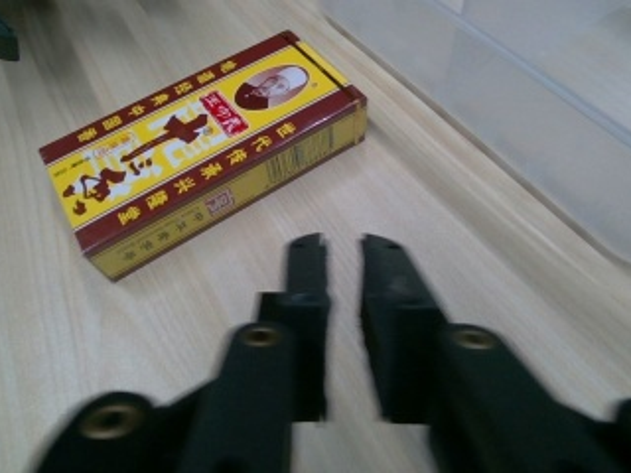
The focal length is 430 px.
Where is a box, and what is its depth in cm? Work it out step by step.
Pixel: (196, 148)
Endpoints: (67, 219), (345, 84)
Apparent size = sqrt((345 - 67)^2 + (219 - 84)^2) = 309 px
Actual size ≈ 11.8 cm
Depth = focal length * actual size / apparent size = 430 * 11.8 / 309 = 16.4 cm
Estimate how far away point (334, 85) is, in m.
0.175
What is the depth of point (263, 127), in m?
0.166
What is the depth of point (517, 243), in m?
0.159
